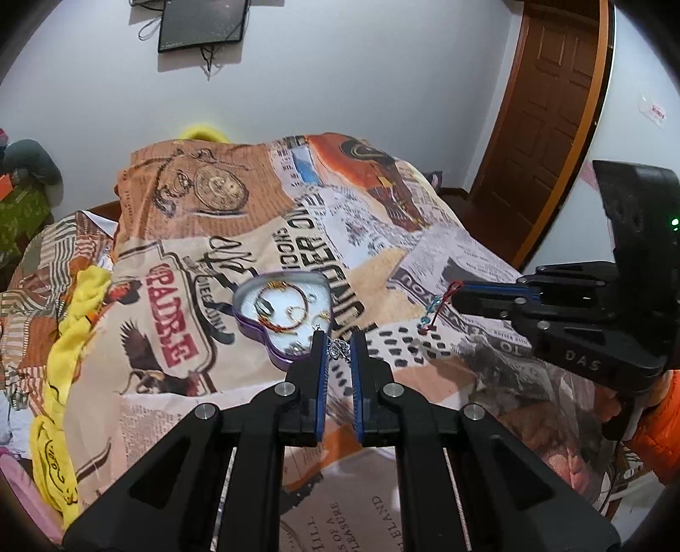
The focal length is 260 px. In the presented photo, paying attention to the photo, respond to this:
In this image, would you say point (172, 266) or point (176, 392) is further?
point (172, 266)

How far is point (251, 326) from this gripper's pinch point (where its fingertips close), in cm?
12.9

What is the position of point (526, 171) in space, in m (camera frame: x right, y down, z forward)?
(1.363, -0.749, 1.453)

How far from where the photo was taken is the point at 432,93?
135.1 cm

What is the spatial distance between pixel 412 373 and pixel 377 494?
106mm

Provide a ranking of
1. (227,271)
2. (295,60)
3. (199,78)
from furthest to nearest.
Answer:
(295,60)
(199,78)
(227,271)

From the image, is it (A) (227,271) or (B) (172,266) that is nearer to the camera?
(A) (227,271)

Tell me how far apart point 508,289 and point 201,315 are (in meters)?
0.279

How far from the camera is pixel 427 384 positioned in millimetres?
194

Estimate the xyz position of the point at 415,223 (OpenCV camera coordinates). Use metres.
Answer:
(0.141, -0.096, 0.478)

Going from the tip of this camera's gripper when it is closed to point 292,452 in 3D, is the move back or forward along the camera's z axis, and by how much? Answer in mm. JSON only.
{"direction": "forward", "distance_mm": 39}

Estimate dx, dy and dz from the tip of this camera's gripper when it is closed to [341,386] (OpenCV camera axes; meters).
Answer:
(0.000, 0.057, 0.067)

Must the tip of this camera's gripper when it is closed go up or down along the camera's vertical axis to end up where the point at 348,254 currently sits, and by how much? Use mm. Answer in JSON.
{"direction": "up", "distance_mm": 60}

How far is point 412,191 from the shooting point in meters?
0.626

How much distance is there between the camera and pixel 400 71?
46.54 inches

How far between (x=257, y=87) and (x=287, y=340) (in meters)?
1.298

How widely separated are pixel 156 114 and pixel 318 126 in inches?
34.86

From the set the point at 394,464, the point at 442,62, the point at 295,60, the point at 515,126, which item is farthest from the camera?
the point at 515,126

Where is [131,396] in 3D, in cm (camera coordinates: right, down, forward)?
(-19.1, 11.2, 16.1)

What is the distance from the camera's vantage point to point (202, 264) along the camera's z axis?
1.095 feet

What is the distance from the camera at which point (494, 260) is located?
1.260 feet

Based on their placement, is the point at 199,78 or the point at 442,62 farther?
the point at 442,62

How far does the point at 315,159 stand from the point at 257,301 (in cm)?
55.9

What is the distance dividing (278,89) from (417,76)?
86.9cm

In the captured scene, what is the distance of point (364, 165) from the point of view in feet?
2.174

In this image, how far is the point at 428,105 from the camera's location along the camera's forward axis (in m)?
1.411

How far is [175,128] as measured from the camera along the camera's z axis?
949mm
